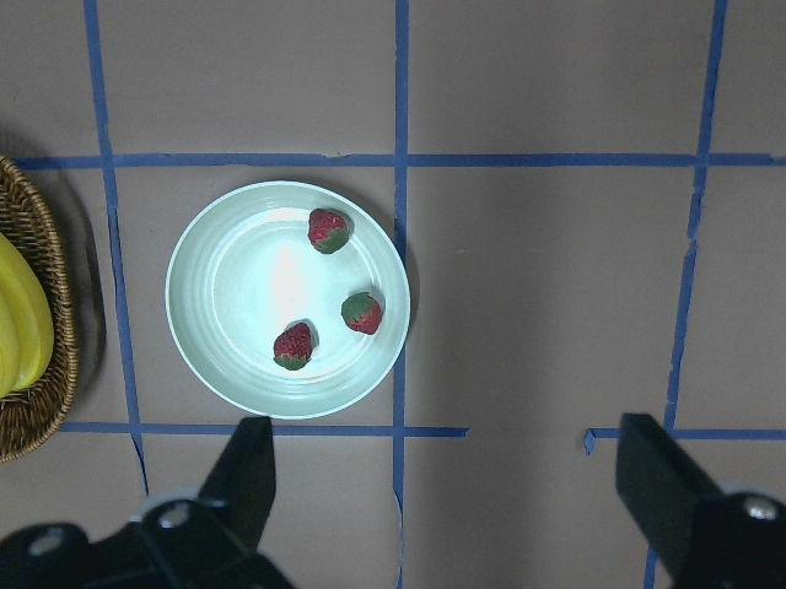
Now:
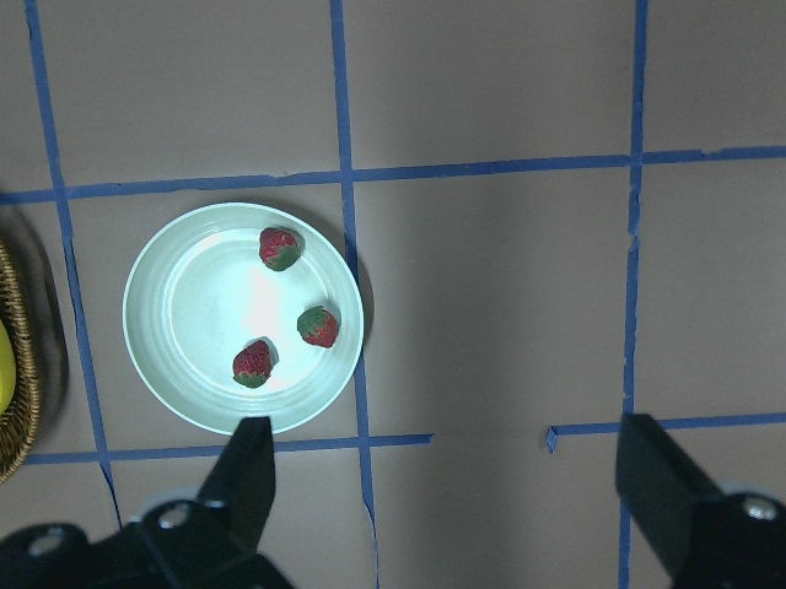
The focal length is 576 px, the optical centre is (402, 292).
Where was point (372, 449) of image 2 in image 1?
[406, 439]
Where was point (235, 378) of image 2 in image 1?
[275, 359]
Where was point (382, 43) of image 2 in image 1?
[448, 24]
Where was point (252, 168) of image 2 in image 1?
[305, 146]
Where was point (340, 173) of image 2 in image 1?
[395, 157]
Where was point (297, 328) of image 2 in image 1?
[341, 313]
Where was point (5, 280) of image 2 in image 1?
[48, 246]
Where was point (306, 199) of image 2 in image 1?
[358, 181]
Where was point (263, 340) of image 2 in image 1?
[305, 323]
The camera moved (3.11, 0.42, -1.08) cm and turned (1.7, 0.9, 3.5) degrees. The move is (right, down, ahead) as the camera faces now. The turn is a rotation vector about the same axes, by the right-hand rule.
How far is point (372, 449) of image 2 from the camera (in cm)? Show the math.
In image 1: (406, 439)
Lens distortion: small
Without the rotation = (406, 439) rotated by (-1.7, -0.9, -3.5) degrees = (407, 457)
Shift in x = 407 − 372 = 35 px
Pixels from centre = 407 − 402 = 5 px
Depth = (focal length × move right − pixels from centre × move ahead) / shift = (576 × 3.11 − 5 × (-1.08)) / 35 = (1791.36 − (-5.4)) / 35 = 1796.76 / 35 = 51.3 cm
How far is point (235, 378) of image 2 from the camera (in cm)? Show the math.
In image 1: (275, 359)
Lens distortion: small
Without the rotation = (275, 359) rotated by (-1.7, -0.9, -3.5) degrees = (270, 385)
Shift in x = 270 − 235 = 35 px
Pixels from centre = 270 − 402 = -132 px
Depth = (focal length × move right − pixels from centre × move ahead) / shift = (576 × 3.11 − (-132) × (-1.08)) / 35 = (1791.36 − 142.56) / 35 = 1648.8 / 35 = 47.1 cm
